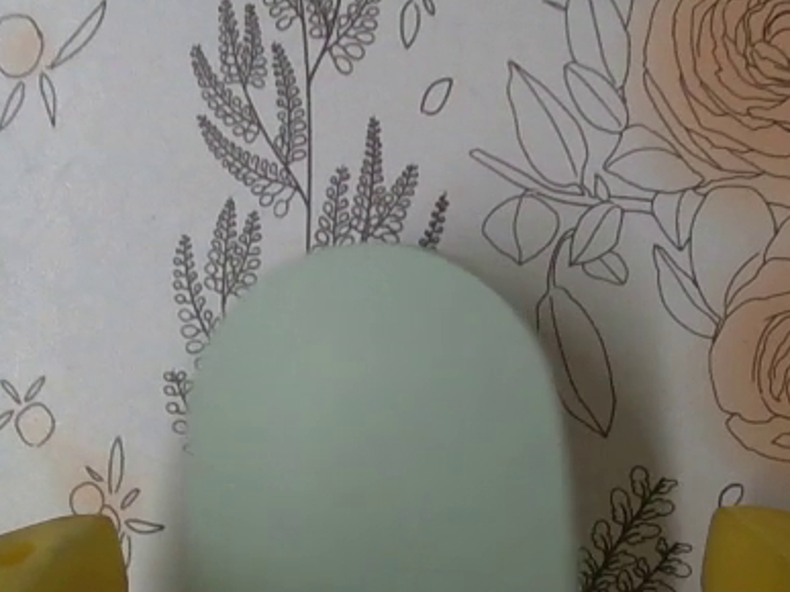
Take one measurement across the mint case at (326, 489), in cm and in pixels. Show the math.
Physical span ≈ 5.0 cm
Opposite edges: (182, 489), (570, 489)
Apparent span = 570 - 182 = 388 px
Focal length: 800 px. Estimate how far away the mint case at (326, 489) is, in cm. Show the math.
Distance = focal length × physical span / apparent span = 800 × 5.0 / 388 = 10.3 cm
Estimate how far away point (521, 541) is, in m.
0.095
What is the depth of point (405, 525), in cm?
9.6
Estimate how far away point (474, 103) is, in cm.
10.5
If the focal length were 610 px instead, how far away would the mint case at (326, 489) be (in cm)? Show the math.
Distance = focal length × physical span / apparent span = 610 × 5.0 / 388 = 7.9 cm
